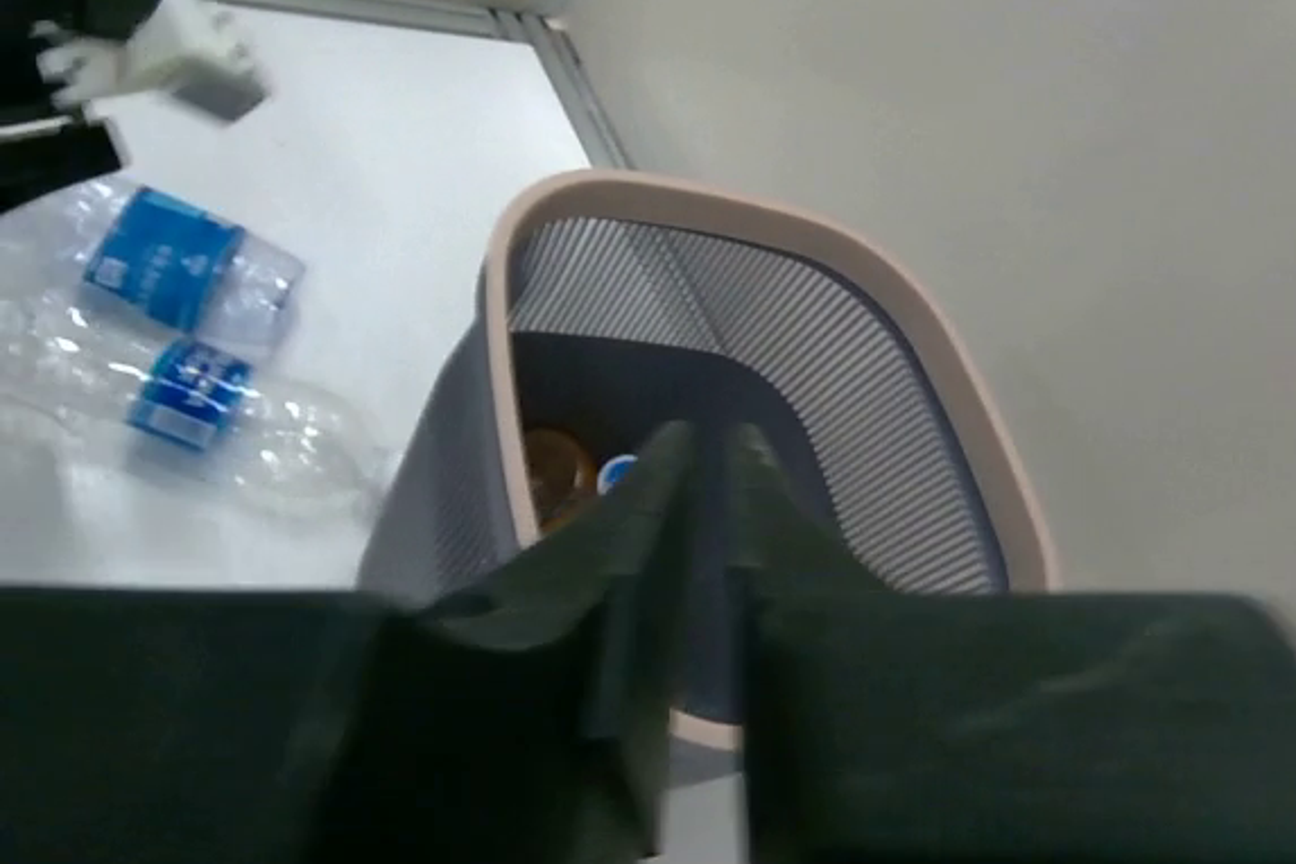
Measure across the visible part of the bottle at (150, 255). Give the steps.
True span: about 7.7 cm
Edges: (128, 313), (173, 198)
Span in pixels = sqrt((173 - 128)^2 + (313 - 198)^2) = 123 px
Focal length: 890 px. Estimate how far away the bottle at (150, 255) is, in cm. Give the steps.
Depth = focal length * true span / span in pixels = 890 * 7.7 / 123 = 55.7 cm
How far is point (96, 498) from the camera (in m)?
0.481
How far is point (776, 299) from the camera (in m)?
0.487
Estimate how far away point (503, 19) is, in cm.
94.0
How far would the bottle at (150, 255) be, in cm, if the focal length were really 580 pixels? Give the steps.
Depth = focal length * true span / span in pixels = 580 * 7.7 / 123 = 36.3 cm
